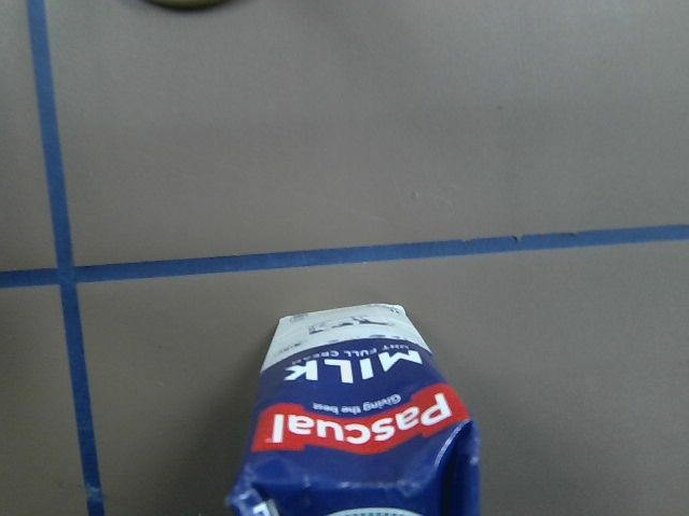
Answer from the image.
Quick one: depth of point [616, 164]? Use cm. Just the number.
30.1
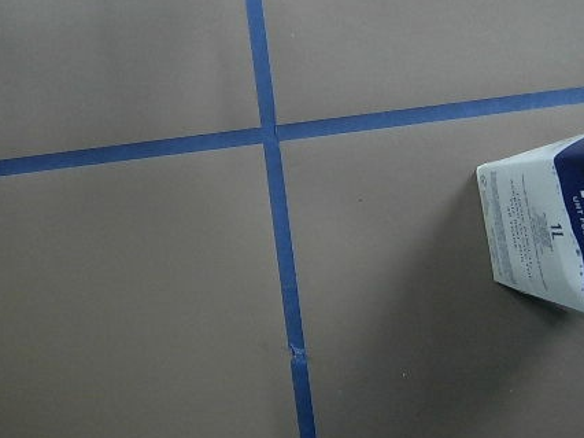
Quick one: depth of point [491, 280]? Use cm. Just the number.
38.6
